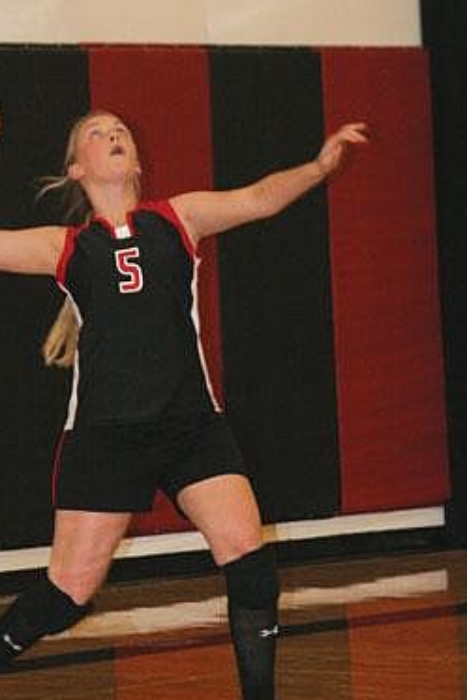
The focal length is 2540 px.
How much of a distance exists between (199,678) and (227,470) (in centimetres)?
214

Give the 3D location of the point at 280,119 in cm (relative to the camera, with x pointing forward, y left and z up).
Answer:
(1392, -26, 127)

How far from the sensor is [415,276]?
1452 centimetres

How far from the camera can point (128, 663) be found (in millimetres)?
10194

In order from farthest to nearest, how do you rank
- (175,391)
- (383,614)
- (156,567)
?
(156,567) > (383,614) > (175,391)

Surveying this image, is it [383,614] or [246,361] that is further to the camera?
[246,361]

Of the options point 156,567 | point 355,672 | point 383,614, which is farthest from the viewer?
point 156,567

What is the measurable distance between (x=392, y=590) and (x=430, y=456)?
221 cm

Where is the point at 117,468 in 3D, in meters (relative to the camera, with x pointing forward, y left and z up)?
(7.64, 0.35, -0.35)

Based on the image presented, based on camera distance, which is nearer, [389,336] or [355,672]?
[355,672]

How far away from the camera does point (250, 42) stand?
13.9 meters

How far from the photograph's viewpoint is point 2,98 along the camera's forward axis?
1290 cm

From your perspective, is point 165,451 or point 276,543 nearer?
point 165,451

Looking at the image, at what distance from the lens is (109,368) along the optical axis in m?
7.68

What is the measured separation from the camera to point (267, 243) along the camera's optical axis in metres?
13.9

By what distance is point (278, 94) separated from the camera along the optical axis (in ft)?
45.6

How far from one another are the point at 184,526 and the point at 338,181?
2.14m

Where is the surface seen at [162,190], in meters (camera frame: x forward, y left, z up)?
(13.39, 0.38, 0.84)

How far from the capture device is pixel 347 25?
1435 cm

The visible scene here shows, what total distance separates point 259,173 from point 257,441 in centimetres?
146

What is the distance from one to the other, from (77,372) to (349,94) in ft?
22.0

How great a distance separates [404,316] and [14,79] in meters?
2.86

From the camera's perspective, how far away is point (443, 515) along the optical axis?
582 inches
